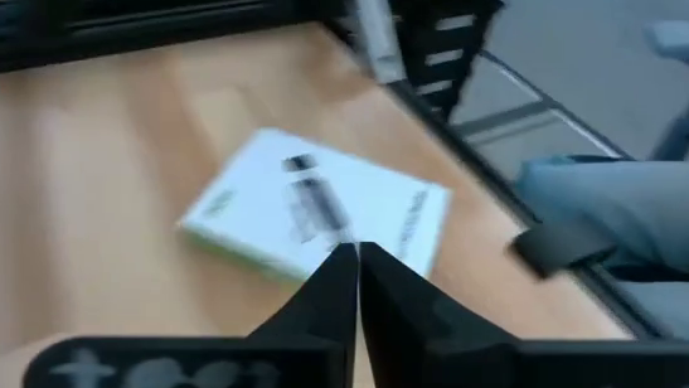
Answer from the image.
> Estimate the distance between the camera and point x=121, y=273.
(A) 18.6cm
(B) 33.9cm
A
> Report the depth value at point x=501, y=295.
(A) 7.2cm
(B) 20.4cm
(C) 12.1cm
B
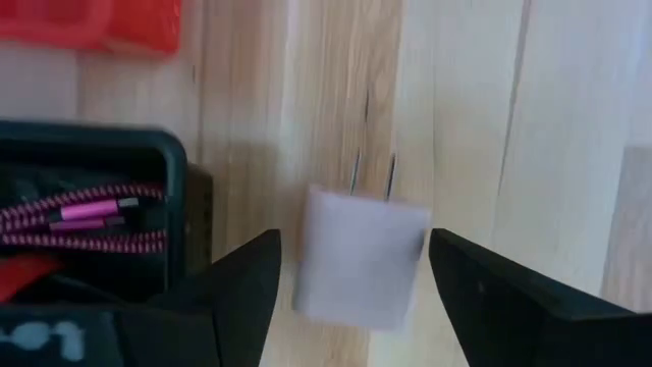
> Estimate the distance between the camera and point x=567, y=176.
(A) 25.8cm
(B) 17.8cm
(C) 8.5cm
(D) 12.3cm
D
> Report the depth value at point x=509, y=165.
(A) 24.8cm
(B) 12.4cm
B
